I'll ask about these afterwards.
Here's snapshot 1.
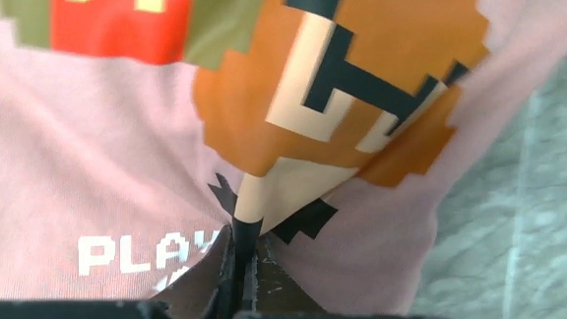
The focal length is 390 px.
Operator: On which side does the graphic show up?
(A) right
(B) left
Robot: B
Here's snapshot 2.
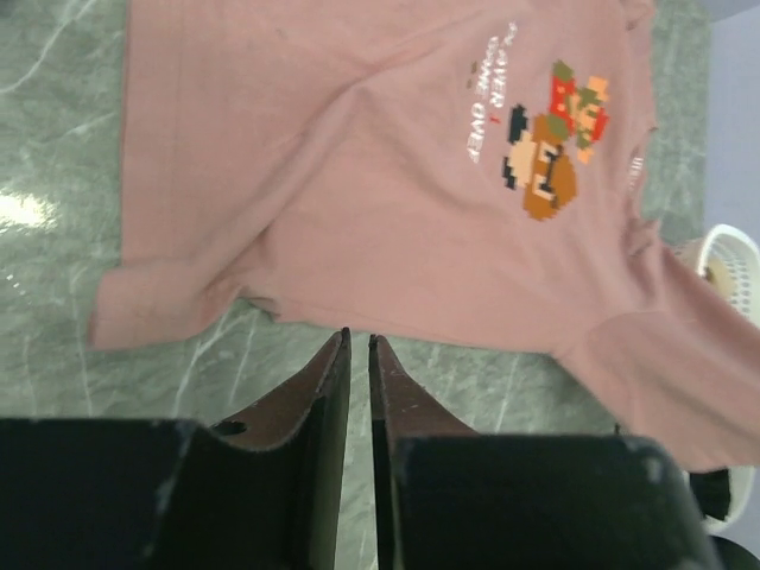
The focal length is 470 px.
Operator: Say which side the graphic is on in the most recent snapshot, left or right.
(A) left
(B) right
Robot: B
